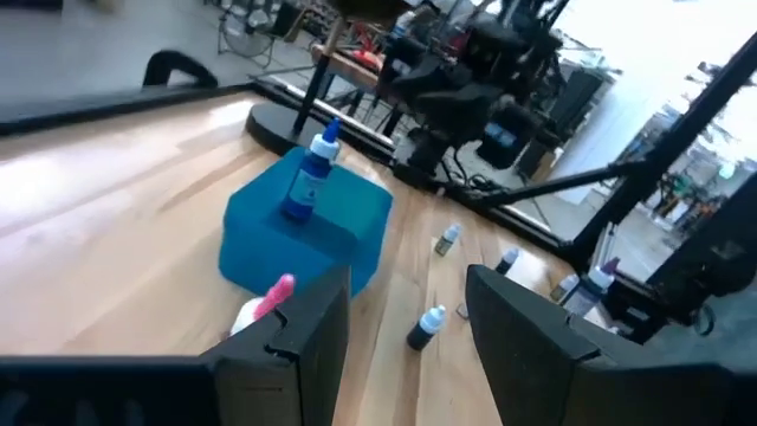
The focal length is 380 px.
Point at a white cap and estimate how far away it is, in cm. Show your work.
Location: (432, 320)
Edge pixels: (424, 329), (445, 307)
Span in the image = sqrt((445 - 424)^2 + (329 - 307)^2) = 30 px
Actual span ≈ 2.7 cm
Depth = focal length * actual span / span in the image = 380 * 2.7 / 30 = 34.2 cm
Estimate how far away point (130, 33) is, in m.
3.248
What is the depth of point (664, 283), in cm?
81.8
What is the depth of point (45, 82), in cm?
205.9
